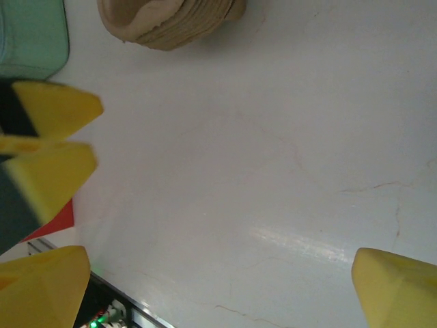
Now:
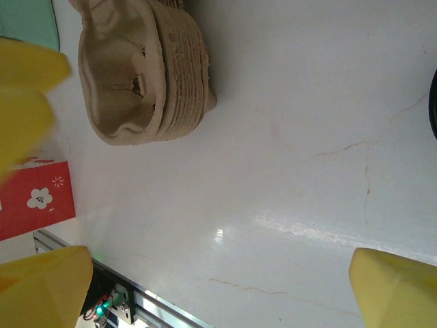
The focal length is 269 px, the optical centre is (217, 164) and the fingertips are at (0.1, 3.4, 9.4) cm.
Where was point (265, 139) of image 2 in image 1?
[286, 168]
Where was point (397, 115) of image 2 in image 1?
[435, 159]
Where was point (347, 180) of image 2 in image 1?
[374, 220]
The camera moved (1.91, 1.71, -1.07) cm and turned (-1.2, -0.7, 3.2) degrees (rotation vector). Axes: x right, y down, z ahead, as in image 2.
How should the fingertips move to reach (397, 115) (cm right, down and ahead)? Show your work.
In image 1: (435, 159)
Lens distortion: small
Without the rotation = (435, 159) rotated by (1.2, 0.7, -3.2) degrees = (440, 141)
Parallax in x = 440 - 397 = 43 px
Pixels from centre = 440 - 217 = 223 px
Depth = (focal length * move right - pixels from centre * move ahead) / parallax = (269 * 1.91 - 223 * (-1.07)) / 43 = (513.79 - (-238.61)) / 43 = 752.4 / 43 = 17.5 cm
Right of the camera = (x - centre x) * depth / focal length = (397 - 217) * 17.5 / 269 = 11.7 cm
Down from the camera = (y - centre y) * depth / focal length = (115 - 164) * 17.5 / 269 = -3.2 cm
Offset = (right, down, depth) - fingertips = (11.7, -3.2, 17.5) - (0.1, 3.4, 9.4) = (11.6, -6.6, 8.1) cm
Would closing now pinch that exact spot? no
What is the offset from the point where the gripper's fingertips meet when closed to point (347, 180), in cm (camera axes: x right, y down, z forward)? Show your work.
In image 1: (374, 220)
Lens distortion: small
Without the rotation = (374, 220) rotated by (1.2, 0.7, -3.2) degrees = (381, 206)
Parallax in x = 381 - 347 = 34 px
Pixels from centre = 381 - 217 = 164 px
Depth = (focal length * move right - pixels from centre * move ahead) / parallax = (269 * 1.91 - 164 * (-1.07)) / 34 = (513.79 - (-175.48)) / 34 = 689.27 / 34 = 20.3 cm
Right of the camera = (x - centre x) * depth / focal length = (347 - 217) * 20.3 / 269 = 9.8 cm
Down from the camera = (y - centre y) * depth / focal length = (180 - 164) * 20.3 / 269 = 1.2 cm
Offset = (right, down, depth) - fingertips = (9.8, 1.2, 20.3) - (0.1, 3.4, 9.4) = (9.7, -2.2, 10.9) cm
Would closing now pinch that exact spot? no
